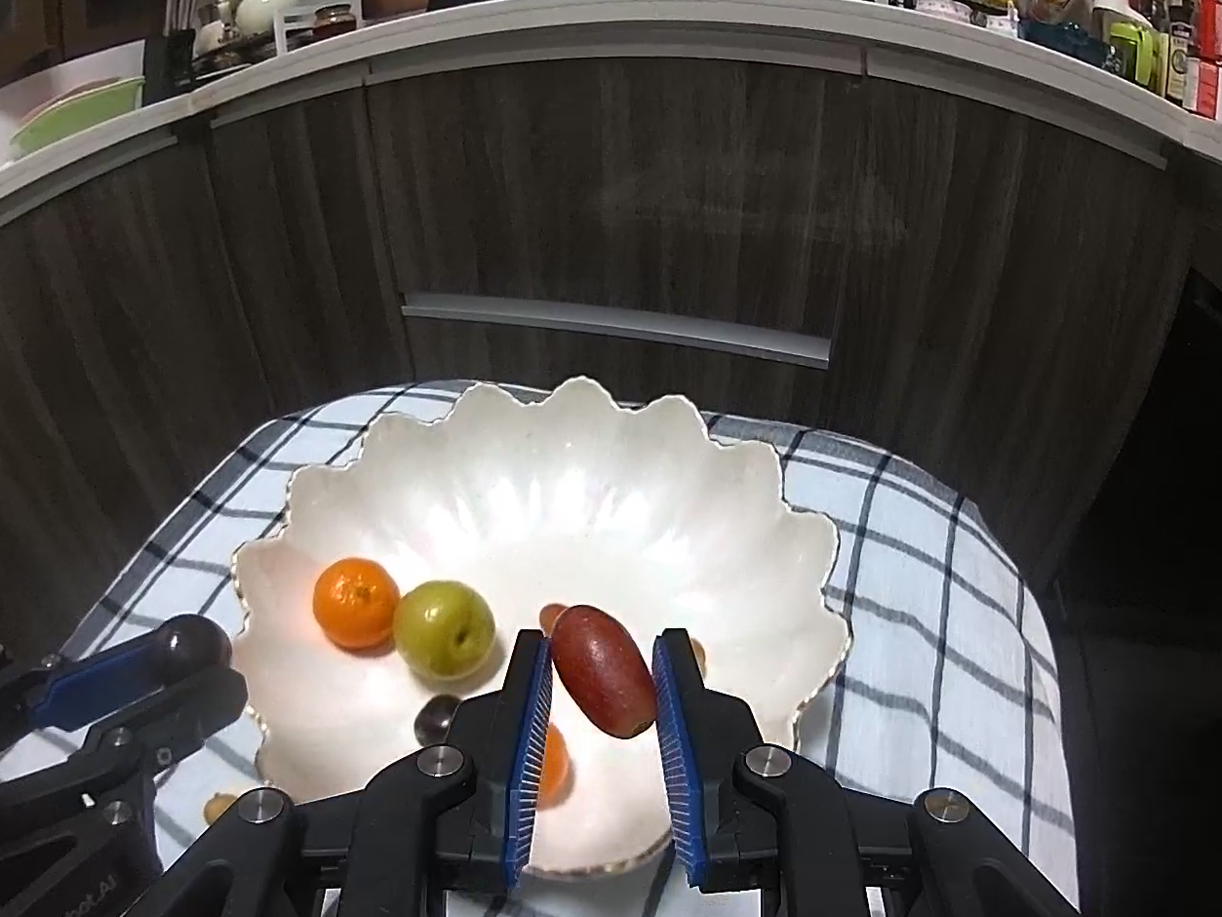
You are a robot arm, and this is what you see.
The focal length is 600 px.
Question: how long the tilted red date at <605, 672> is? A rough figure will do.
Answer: about 3 cm

